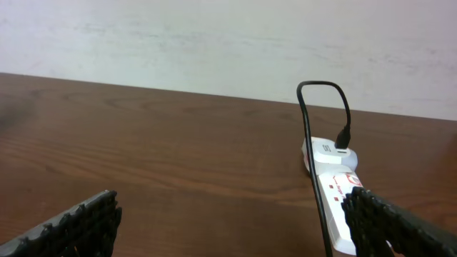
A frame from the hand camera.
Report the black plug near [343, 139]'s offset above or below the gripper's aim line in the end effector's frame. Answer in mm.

82 mm down.

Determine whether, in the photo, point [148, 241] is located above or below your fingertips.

Below.

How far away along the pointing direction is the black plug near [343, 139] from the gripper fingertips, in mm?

224 mm.

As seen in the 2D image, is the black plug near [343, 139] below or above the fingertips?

Above.

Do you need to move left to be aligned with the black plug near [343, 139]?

No.

